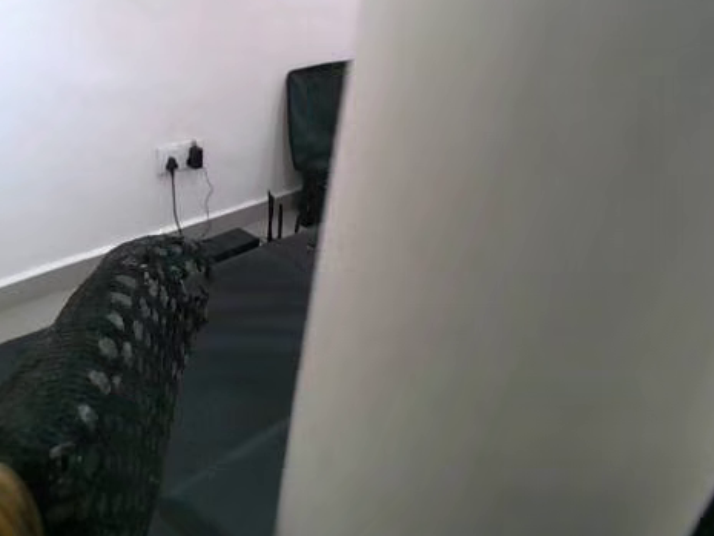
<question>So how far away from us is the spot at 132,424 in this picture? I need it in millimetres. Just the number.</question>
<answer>66</answer>
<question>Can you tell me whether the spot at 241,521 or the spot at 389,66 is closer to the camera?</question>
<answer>spot at 389,66</answer>
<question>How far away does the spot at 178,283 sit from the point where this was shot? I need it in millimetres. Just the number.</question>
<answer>85</answer>
